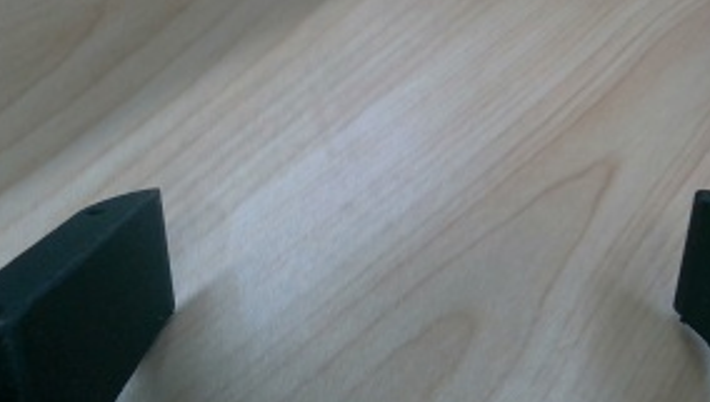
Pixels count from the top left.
Can you tell if pixel (131, 36) is more than 280 millimeters away from the camera? Return a boolean. False
How far is pixel (93, 28) from me, looking through this camera in mm? 163 millimeters
Which of the two, pixel (526, 13) or pixel (223, 340), is further from the camera? Pixel (526, 13)
